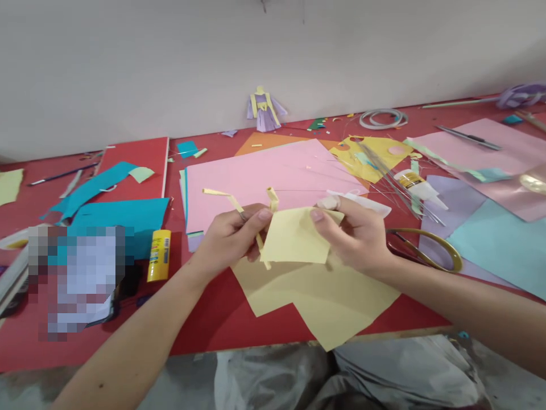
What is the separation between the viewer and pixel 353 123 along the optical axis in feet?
1.390

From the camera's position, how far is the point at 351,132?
15.98 inches

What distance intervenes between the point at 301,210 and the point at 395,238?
0.567 feet

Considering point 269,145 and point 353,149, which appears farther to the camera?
point 269,145

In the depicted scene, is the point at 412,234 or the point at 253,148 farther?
the point at 253,148

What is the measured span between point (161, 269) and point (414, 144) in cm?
54.3

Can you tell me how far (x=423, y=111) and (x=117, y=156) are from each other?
753mm

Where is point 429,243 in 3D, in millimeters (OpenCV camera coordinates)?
(225, 74, 253)

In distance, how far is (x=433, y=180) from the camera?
308 millimetres

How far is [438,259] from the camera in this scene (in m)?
0.240

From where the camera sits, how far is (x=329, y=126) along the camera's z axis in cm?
42.9

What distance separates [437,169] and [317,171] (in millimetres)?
218

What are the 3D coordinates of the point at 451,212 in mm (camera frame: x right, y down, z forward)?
(278, 15, 272)

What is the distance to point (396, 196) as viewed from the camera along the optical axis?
30.0cm

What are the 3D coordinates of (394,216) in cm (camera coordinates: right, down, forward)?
(19.4, 2.4, 28.2)

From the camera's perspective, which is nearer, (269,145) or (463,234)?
(463,234)

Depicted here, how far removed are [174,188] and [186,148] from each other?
158 mm

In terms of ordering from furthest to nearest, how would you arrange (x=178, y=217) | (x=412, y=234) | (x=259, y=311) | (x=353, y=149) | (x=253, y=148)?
1. (x=253, y=148)
2. (x=353, y=149)
3. (x=178, y=217)
4. (x=412, y=234)
5. (x=259, y=311)

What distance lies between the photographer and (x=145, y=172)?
15.53 inches

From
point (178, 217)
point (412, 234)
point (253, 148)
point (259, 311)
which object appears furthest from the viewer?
point (253, 148)

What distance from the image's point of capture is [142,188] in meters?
0.375

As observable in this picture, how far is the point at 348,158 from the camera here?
359 millimetres

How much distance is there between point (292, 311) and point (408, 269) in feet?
0.499
